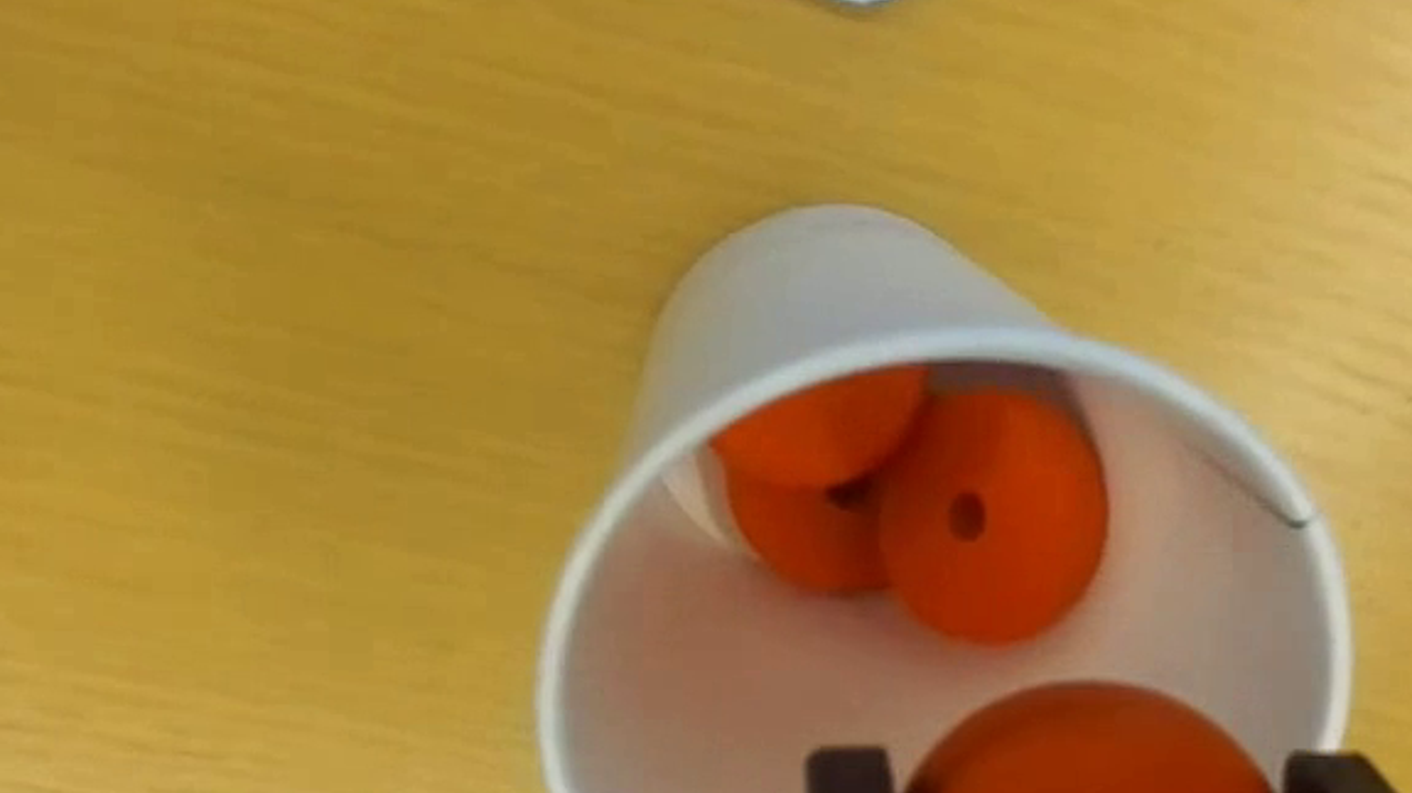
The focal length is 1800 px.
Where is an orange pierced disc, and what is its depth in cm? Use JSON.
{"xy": [811, 443], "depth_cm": 25.6}
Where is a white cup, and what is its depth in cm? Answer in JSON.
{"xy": [811, 325], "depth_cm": 18.6}
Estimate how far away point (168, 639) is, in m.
0.30
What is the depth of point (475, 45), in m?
0.26
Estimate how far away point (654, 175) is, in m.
0.27
